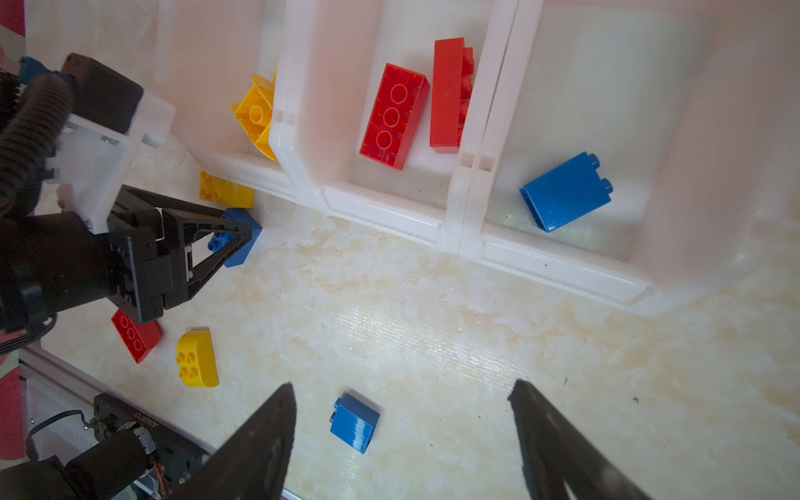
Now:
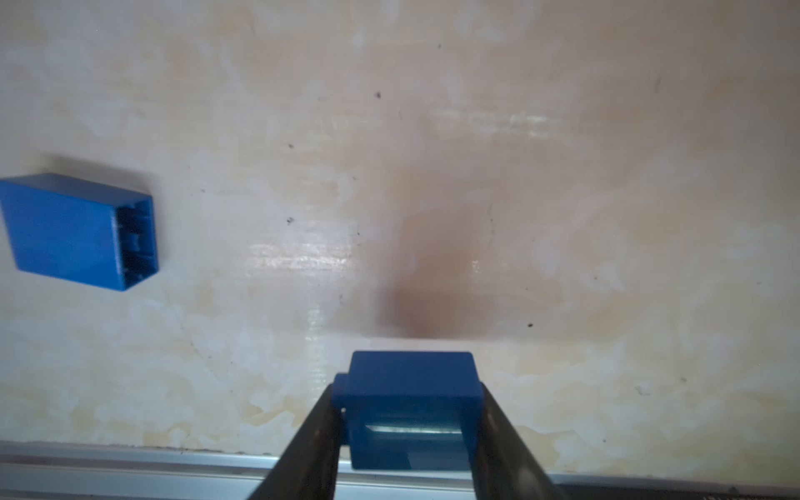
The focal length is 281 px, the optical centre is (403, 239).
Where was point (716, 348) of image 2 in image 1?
out of view
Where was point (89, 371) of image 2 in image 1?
[322, 466]
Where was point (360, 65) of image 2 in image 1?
[474, 404]
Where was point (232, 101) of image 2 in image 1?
[422, 397]
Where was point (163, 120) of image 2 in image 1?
[395, 393]
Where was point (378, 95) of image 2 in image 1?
[479, 416]
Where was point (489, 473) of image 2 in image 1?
on the gripper
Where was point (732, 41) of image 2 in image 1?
[637, 453]
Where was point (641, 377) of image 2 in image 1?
out of view
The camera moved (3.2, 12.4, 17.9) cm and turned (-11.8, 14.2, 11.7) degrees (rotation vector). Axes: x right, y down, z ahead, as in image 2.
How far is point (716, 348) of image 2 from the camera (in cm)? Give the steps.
Same point in image 1: out of view, so can't triangulate
Depth by eye ≈ 12.3 cm
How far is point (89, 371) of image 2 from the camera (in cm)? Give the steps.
Same point in image 1: (322, 466)
Lens distortion: small, but non-square pixels can throw off triangulation
Depth by eye ≈ 13.6 cm
